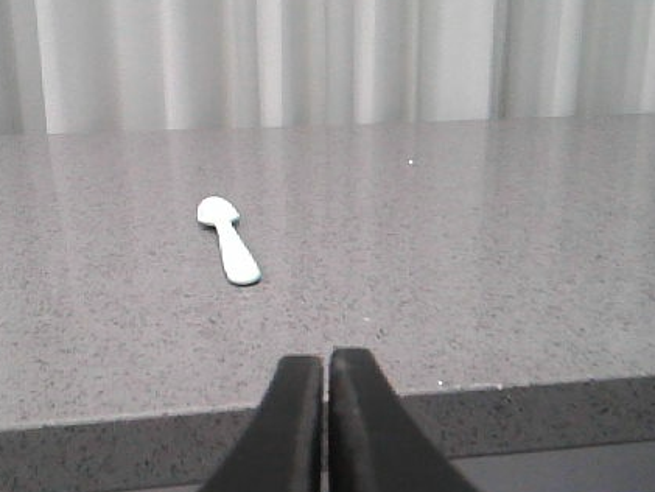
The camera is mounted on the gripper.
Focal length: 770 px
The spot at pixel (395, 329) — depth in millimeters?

Around 439 mm.

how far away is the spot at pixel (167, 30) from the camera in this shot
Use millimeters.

912 mm from the camera.

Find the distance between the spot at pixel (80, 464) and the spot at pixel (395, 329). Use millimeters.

It comes to 179 mm.

